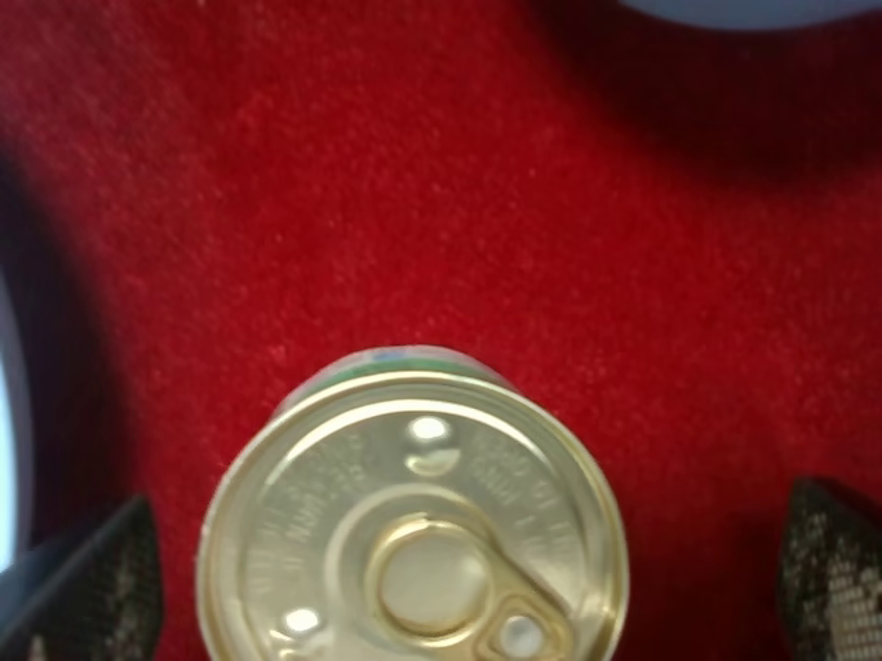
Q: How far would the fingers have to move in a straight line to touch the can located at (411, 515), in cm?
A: Estimated at 1.2 centimetres.
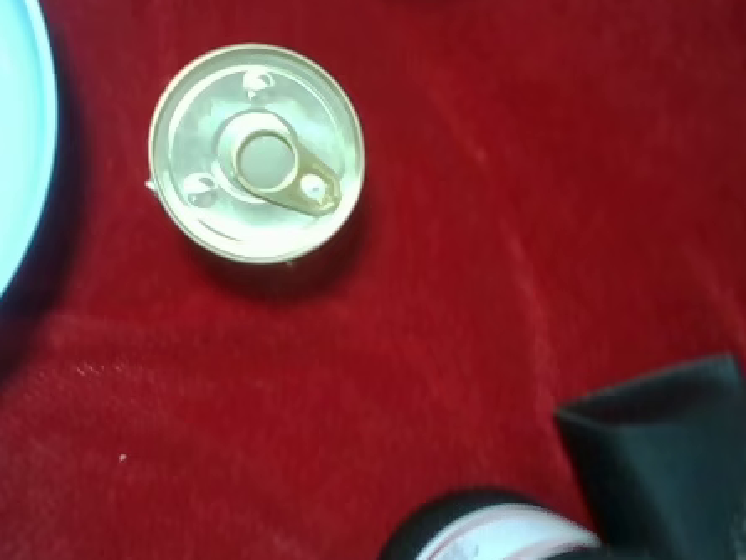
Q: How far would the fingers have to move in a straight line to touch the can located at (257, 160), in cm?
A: Estimated at 20.1 centimetres.
